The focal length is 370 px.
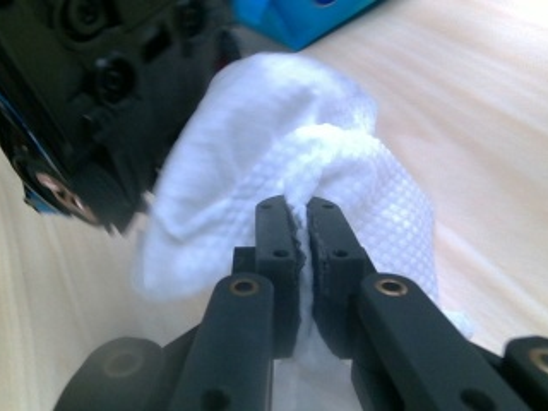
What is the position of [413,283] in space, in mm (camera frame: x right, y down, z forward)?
(26, 15, 71)

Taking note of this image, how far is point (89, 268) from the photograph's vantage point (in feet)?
0.585

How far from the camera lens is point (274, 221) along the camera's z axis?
93 millimetres

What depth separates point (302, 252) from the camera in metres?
0.094

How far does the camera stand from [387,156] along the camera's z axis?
13.5 centimetres

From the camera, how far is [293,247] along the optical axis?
0.084 meters

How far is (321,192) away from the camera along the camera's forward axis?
118 mm

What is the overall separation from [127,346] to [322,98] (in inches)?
3.98

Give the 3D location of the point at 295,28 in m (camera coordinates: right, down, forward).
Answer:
(0.013, -0.106, 0.221)

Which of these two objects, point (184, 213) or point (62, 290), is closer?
point (184, 213)

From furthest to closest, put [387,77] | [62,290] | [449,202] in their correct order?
[387,77], [62,290], [449,202]

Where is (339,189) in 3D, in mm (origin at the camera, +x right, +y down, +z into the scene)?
(21, -5, 121)

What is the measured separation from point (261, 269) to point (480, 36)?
194mm

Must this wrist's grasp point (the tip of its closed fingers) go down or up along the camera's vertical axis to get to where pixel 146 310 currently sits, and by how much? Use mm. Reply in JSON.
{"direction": "down", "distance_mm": 37}

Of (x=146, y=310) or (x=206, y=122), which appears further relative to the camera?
(x=146, y=310)

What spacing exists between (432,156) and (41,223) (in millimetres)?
206

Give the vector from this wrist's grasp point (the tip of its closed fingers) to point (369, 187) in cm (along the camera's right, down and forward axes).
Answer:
(2.7, -1.4, 1.3)

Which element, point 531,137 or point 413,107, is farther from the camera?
point 413,107

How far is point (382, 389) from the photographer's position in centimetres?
6.5

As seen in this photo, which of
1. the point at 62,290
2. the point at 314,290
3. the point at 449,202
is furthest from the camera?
the point at 62,290

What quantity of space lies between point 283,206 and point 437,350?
0.183 feet

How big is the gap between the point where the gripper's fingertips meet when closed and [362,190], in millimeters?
30

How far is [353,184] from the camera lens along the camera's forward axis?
12.3 centimetres

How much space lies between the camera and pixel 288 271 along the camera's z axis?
0.078 metres

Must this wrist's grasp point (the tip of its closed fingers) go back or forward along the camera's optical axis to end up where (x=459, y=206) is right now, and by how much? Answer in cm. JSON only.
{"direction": "forward", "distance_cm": 3.7}

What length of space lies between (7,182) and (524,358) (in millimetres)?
276

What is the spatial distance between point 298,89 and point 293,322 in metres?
0.076
